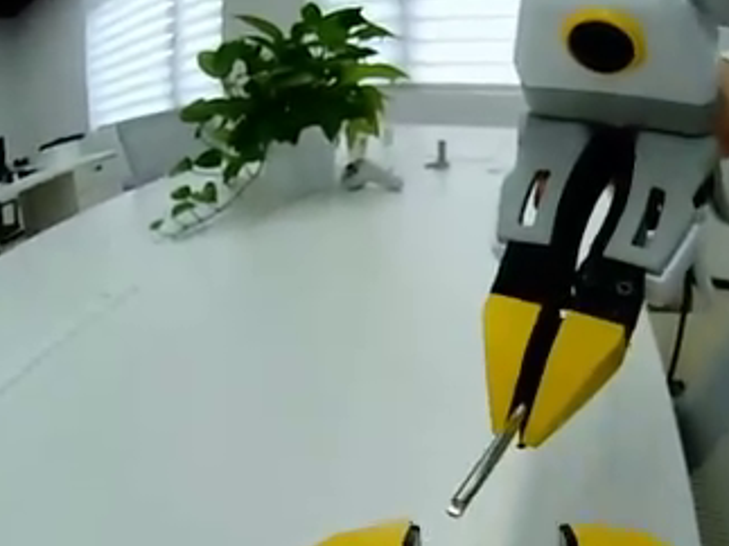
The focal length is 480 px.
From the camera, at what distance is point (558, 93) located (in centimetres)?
15.9

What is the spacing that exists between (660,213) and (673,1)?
0.249ft

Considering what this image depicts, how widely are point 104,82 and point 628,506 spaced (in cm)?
430.6

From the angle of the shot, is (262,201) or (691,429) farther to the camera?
(262,201)

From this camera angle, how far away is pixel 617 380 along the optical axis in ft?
0.996

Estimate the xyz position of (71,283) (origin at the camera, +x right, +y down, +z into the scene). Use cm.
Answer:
(-43.1, 0.3, 59.9)

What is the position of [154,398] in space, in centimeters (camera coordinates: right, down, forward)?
(-16.9, 9.1, 34.1)

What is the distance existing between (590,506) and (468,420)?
9.7 cm

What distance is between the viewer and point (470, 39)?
2.178 m

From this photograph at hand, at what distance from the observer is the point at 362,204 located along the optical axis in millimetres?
795

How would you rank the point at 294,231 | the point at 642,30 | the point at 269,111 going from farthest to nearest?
1. the point at 269,111
2. the point at 294,231
3. the point at 642,30

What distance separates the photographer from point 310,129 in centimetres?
82.5

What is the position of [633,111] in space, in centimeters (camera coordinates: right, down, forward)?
(9.3, -6.2, 14.7)

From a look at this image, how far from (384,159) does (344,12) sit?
0.477m

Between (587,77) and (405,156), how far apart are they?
109.3 cm

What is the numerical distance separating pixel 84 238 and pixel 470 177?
2.570 ft

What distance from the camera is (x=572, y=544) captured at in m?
0.083

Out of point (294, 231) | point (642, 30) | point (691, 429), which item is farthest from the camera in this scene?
point (294, 231)

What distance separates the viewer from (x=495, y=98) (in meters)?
2.197

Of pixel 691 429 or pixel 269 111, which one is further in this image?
pixel 269 111

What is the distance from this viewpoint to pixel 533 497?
0.222 m

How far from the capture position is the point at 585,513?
0.205 metres

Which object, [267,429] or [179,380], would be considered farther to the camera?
[179,380]
